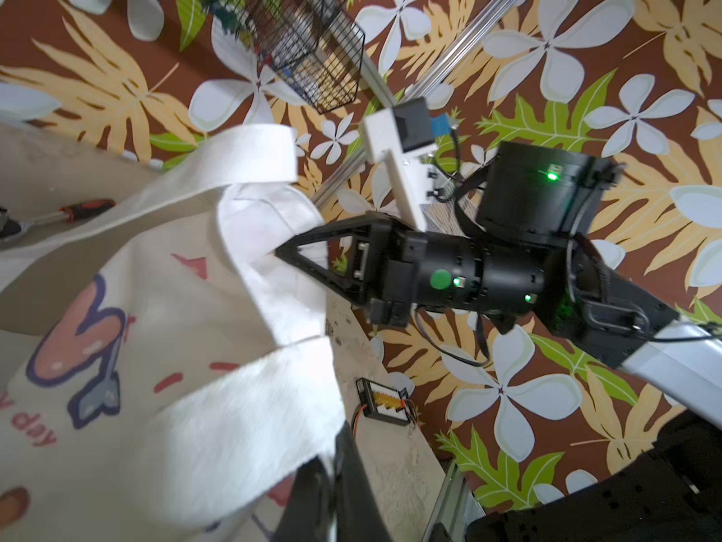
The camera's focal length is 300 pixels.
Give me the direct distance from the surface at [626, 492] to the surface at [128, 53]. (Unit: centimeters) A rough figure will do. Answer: ~81 cm
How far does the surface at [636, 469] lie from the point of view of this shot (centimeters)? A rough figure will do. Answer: ~37 cm
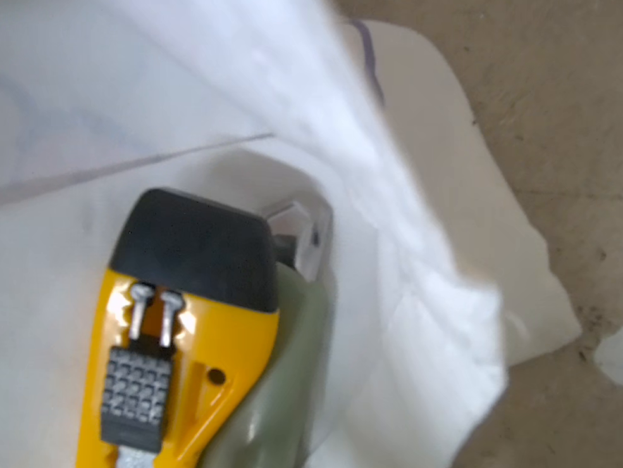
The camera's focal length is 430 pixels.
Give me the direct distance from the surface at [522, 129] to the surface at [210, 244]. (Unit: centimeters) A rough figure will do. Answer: ~8 cm
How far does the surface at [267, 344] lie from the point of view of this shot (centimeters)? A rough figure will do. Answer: ~10 cm
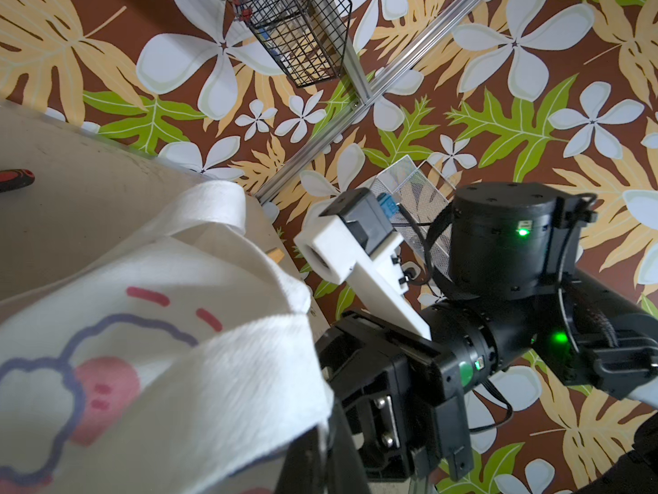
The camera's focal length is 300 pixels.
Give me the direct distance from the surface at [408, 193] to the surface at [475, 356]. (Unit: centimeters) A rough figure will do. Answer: ~59 cm
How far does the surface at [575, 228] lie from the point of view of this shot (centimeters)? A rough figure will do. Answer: ~18 cm
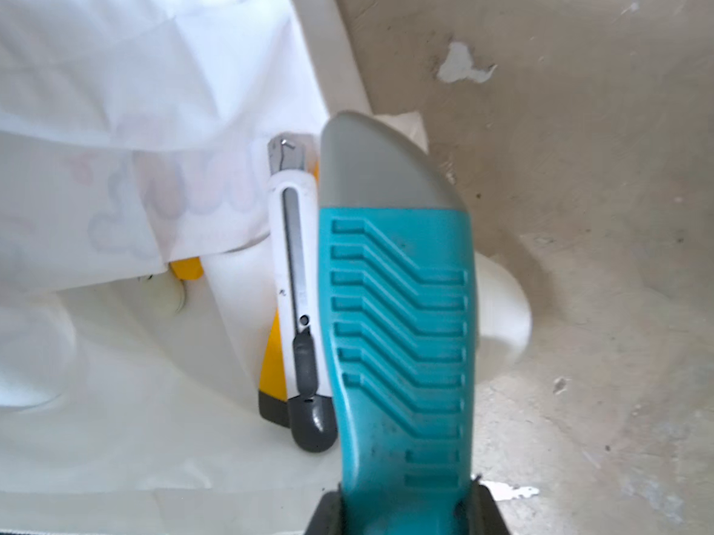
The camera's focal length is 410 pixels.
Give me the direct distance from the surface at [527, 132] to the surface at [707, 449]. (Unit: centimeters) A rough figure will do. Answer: ~17 cm
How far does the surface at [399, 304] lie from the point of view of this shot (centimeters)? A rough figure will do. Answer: ~8 cm
